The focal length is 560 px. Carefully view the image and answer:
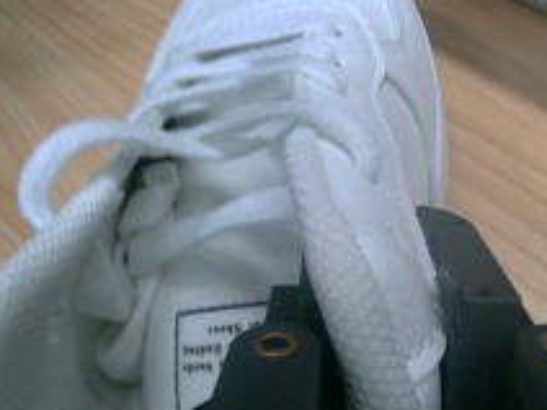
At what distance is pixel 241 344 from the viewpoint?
0.244ft

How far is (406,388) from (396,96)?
9.3cm

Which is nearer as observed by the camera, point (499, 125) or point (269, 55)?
point (269, 55)

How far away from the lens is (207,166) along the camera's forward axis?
0.135 meters

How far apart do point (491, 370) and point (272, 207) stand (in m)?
0.058

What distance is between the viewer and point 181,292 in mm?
119

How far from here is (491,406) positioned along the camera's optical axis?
74 millimetres

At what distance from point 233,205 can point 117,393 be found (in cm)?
4.5

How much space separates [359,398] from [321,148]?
4.7cm

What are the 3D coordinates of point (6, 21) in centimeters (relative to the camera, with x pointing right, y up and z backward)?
(-13.3, 9.2, -30.1)

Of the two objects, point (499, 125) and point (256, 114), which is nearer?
point (256, 114)

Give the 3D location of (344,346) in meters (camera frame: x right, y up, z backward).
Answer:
(0.010, -0.020, -0.077)

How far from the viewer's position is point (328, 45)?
153 millimetres

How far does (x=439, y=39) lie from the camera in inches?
9.14

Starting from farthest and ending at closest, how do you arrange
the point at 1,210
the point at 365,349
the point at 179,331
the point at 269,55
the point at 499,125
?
the point at 1,210, the point at 499,125, the point at 269,55, the point at 179,331, the point at 365,349

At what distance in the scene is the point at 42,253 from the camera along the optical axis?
0.095 meters

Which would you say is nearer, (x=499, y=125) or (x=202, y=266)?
(x=202, y=266)

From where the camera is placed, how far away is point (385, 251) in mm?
86

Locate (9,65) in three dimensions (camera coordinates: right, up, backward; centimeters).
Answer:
(-12.3, 6.6, -28.1)

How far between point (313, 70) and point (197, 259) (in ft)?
0.182

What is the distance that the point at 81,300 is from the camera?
104mm

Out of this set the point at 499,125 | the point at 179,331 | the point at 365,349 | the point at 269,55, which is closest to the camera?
the point at 365,349
